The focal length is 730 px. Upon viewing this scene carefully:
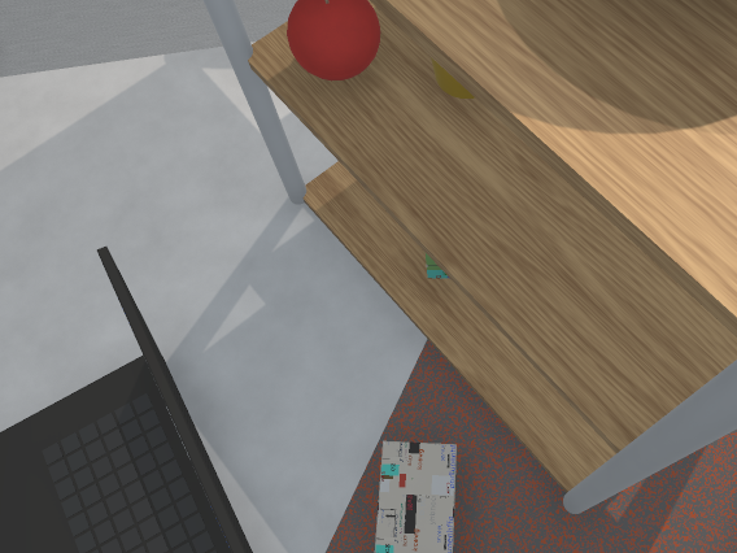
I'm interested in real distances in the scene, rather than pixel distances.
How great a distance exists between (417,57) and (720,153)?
36.3 centimetres

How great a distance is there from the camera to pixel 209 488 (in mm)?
513

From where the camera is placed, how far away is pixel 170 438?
2.432 feet

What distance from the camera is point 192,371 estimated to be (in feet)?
2.56

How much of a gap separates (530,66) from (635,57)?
0.04m

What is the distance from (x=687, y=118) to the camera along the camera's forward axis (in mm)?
278

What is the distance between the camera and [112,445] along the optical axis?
2.441 ft

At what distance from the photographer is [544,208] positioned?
53.1cm

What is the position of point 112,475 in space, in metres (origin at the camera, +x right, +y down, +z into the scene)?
(-0.245, 0.192, 0.733)

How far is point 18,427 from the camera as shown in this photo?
0.76 meters

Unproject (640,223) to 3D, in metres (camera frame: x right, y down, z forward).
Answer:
(0.101, -0.019, 0.264)

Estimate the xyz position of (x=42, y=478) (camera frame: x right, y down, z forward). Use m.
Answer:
(-0.314, 0.195, 0.741)

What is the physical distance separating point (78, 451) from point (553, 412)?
0.47 meters

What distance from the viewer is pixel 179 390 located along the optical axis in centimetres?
77.3

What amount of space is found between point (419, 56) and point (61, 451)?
51.3cm

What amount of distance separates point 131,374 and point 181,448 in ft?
0.32

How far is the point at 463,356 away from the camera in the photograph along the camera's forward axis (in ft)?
2.42
